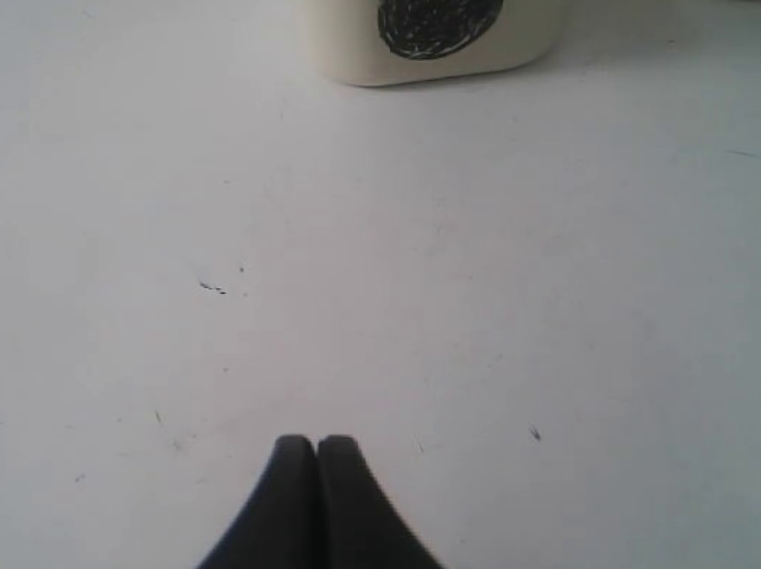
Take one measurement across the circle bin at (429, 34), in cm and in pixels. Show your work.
Physical size ≈ 12.4 cm
Edge pixels: (308, 34), (557, 34)
Size in the image = 557 - 308 = 249 px
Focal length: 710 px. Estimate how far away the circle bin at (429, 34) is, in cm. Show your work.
Depth = focal length × physical size / size in the image = 710 × 12.4 / 249 = 35.4 cm
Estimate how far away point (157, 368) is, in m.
0.295
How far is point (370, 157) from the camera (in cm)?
36.0
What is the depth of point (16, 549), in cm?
25.2
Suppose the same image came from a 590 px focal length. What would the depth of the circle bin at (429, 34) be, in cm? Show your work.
Depth = focal length × physical size / size in the image = 590 × 12.4 / 249 = 29.4 cm
